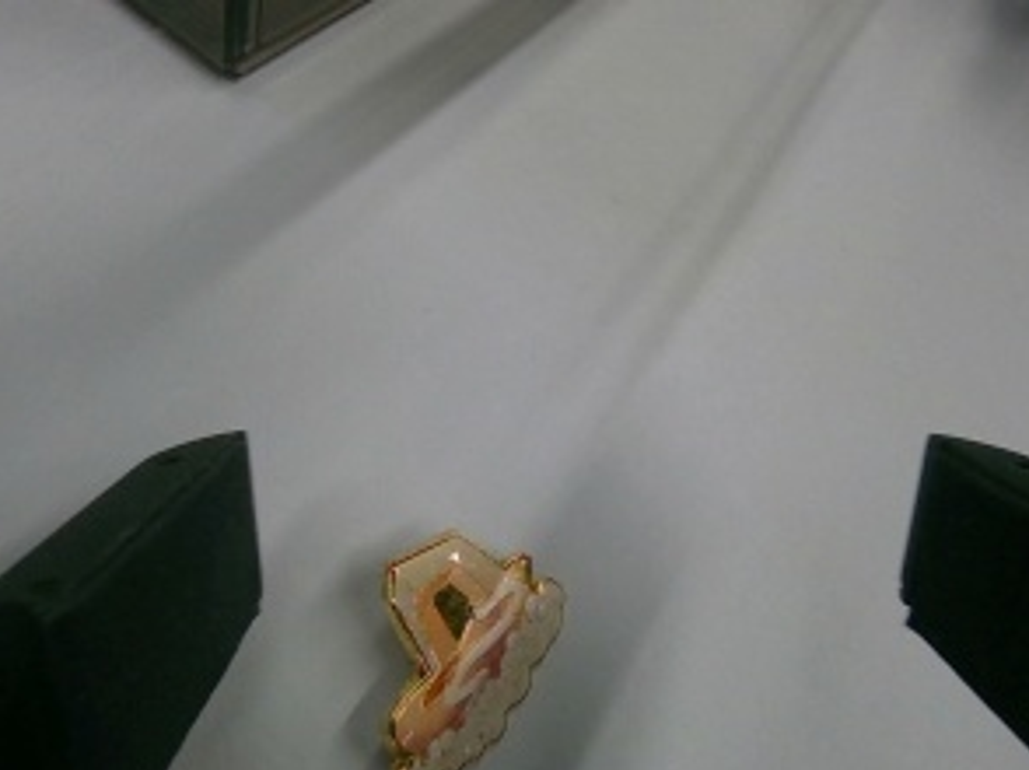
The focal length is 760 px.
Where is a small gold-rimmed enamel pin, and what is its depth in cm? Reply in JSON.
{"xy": [474, 610], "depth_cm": 11.4}
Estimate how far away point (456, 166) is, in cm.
16.7
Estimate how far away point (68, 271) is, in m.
0.125
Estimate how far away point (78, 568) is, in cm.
6.2
